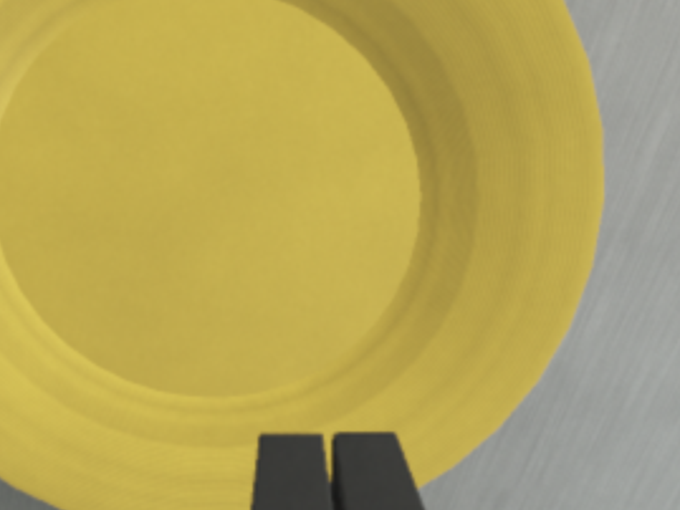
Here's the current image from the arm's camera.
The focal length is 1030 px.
<question>Depth to the plate at [203, 150], please.</question>
<answer>roughly 10.4 inches</answer>
<question>What's the camera's distance to the surface at [284, 354]?</question>
<answer>roughly 11.4 inches</answer>
<question>Could you estimate how far the surface at [613, 261] is from the camera?</question>
<answer>roughly 11.2 inches</answer>
<question>distance from camera to the surface at [501, 140]?</question>
<answer>roughly 10.2 inches</answer>
<question>I'd like the distance from the camera to the surface at [653, 352].</question>
<answer>roughly 11.7 inches</answer>
